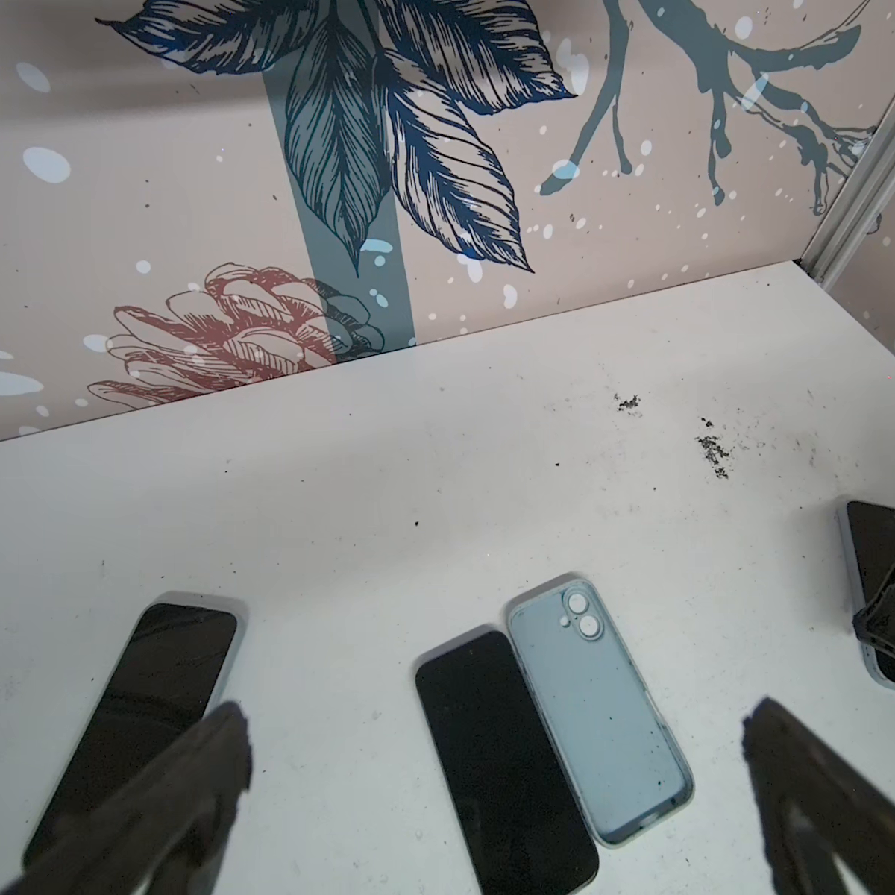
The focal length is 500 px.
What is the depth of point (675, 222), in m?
0.58
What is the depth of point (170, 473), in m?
0.44
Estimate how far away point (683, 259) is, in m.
0.63
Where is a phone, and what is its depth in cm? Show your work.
Pixel: (523, 831)
Edges: (451, 794), (554, 751)
Size in the image = √((554 - 451)² + (794 - 751)²) = 112 px
Real size ≈ 7.0 cm
Depth = focal length · real size / size in the image = 500 · 7.0 / 112 = 31.2 cm
